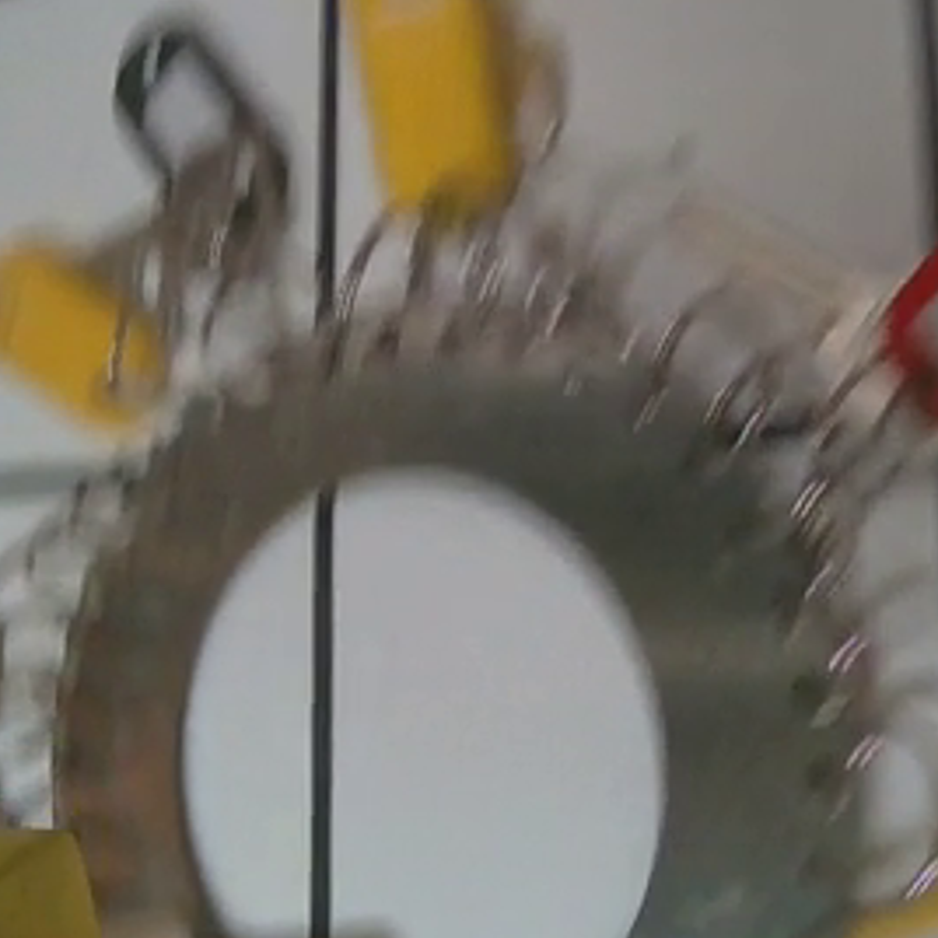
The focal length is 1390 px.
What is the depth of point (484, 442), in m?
0.209
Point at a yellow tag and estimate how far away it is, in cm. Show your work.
Position in the image: (40, 316)
Edge pixels: (36, 388), (99, 283)
Size in the image = √((99 − 36)² + (388 − 283)²) = 122 px
Physical size ≈ 2.3 cm
Distance from the camera = focal length × physical size ÷ size in the image = 1390 × 2.3 ÷ 122 = 26.2 cm
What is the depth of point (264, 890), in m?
0.215
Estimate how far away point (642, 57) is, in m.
0.207
